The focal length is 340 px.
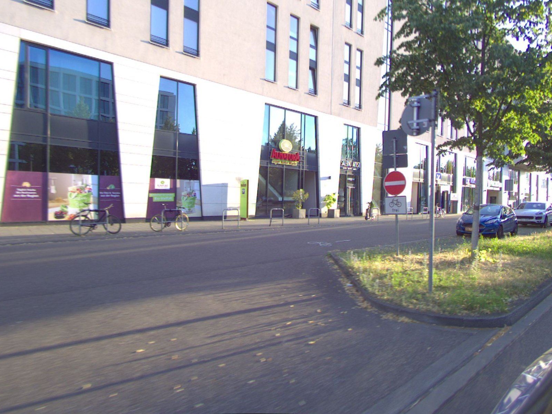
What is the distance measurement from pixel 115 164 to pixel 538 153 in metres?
17.6

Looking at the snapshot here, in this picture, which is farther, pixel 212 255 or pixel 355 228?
pixel 355 228

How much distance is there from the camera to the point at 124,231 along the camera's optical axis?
12.1 metres

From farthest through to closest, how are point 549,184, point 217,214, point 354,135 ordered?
point 549,184 > point 354,135 > point 217,214

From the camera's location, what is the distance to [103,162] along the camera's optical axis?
47.7 ft

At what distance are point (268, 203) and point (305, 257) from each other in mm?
12371

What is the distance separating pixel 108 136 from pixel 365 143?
781 inches

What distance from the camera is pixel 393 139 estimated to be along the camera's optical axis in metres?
31.0

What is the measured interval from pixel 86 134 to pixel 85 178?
1768 mm

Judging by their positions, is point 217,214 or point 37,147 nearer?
point 37,147

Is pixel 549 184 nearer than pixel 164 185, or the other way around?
pixel 164 185

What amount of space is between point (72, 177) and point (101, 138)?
2012 millimetres

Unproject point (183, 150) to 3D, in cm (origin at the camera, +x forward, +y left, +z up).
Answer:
(1715, 470, 276)

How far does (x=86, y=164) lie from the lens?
1410 cm

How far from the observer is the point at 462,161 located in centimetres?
4189

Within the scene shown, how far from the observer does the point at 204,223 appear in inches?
634

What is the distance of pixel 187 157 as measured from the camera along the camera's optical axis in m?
17.4

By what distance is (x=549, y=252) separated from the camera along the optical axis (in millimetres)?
9176

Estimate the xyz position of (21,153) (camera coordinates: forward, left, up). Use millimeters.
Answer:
(12533, 9686, 1948)

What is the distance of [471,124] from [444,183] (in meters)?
33.8

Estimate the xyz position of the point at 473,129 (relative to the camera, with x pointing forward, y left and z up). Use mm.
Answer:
(7796, -4361, 1657)

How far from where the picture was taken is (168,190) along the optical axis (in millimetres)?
16690

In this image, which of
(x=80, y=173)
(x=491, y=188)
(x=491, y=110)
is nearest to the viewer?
(x=491, y=110)
